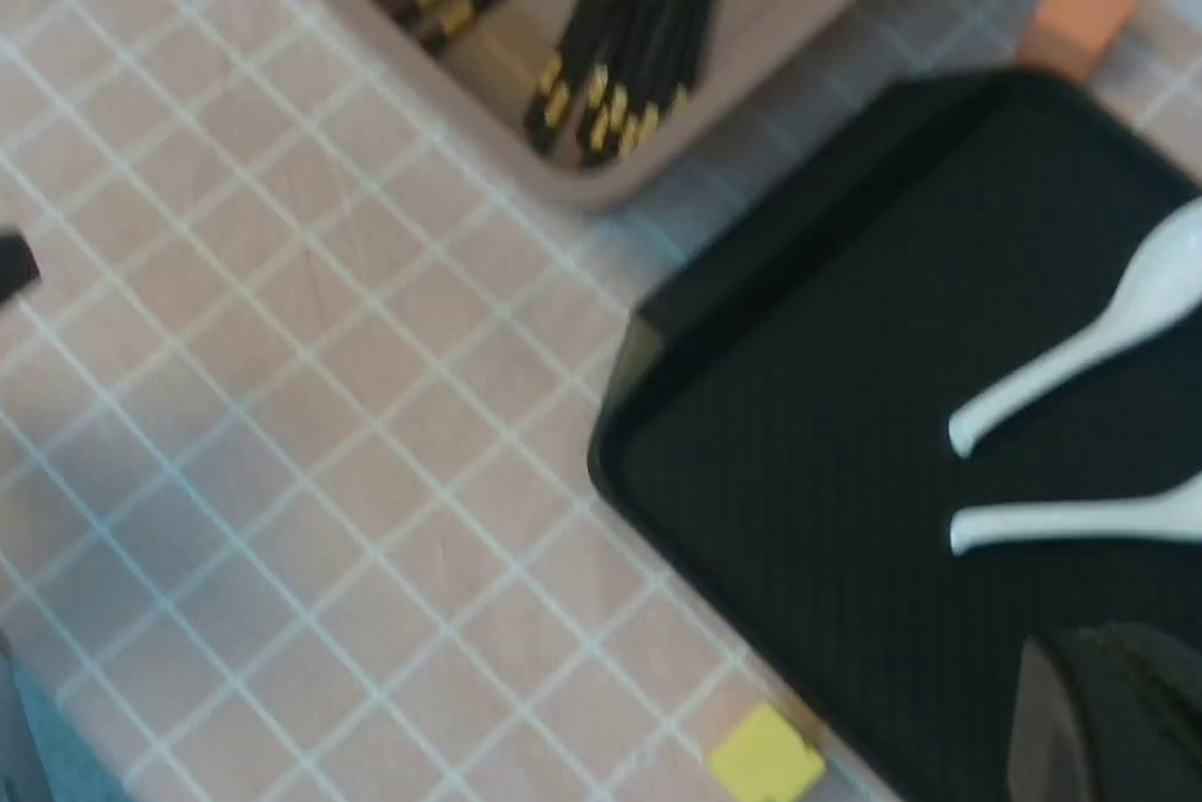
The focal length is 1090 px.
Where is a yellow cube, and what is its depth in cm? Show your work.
Location: (765, 759)
Edges: (731, 729), (799, 797)
Apparent size = sqrt((799 - 731)**2 + (797 - 729)**2) = 96 px
True size ~ 3.6 cm
Depth = focal length * true size / apparent size = 1090 * 3.6 / 96 = 40.9 cm
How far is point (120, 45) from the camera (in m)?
0.55
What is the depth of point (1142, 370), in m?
0.48
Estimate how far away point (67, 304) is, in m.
0.52
